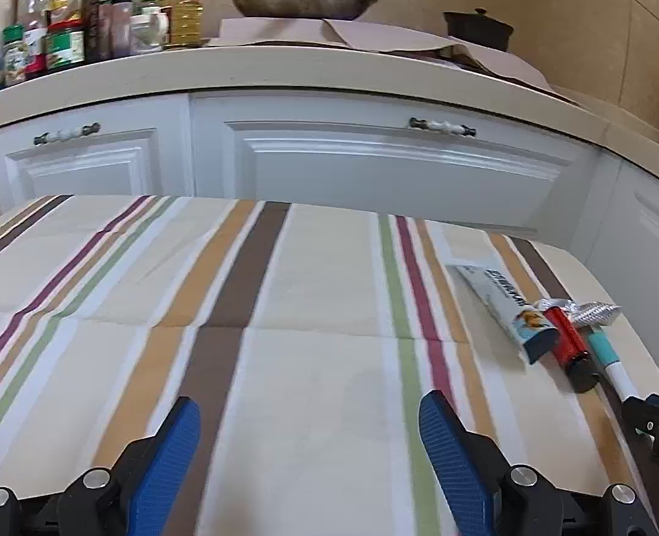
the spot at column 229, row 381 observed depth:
20cm.
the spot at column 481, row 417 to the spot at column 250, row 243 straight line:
24cm.
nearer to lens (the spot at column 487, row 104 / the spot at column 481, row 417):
The spot at column 481, row 417.
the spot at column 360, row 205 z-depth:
63cm.
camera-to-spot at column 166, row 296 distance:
26cm.
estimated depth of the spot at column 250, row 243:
34cm.
